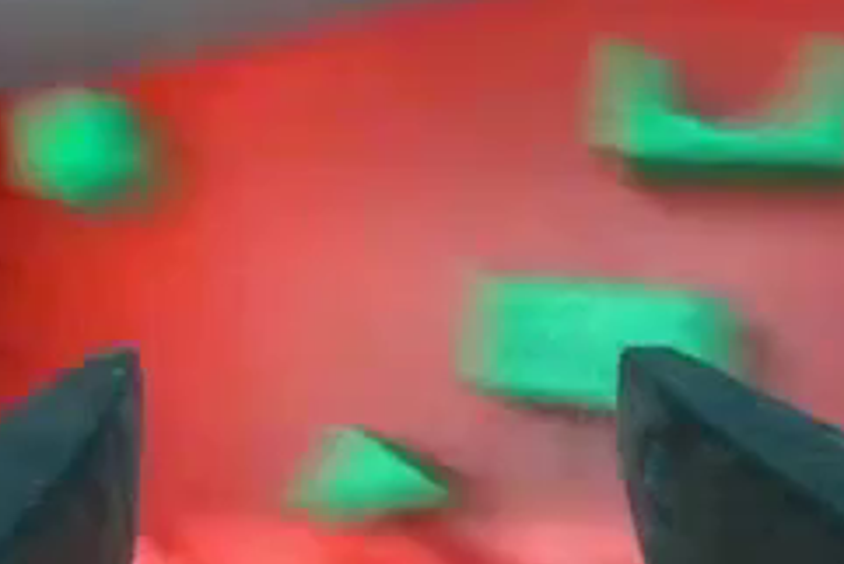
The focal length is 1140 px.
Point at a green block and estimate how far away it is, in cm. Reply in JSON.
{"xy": [555, 324], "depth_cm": 29.2}
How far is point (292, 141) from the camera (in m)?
0.368
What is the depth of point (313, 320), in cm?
34.7
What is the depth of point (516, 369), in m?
0.295
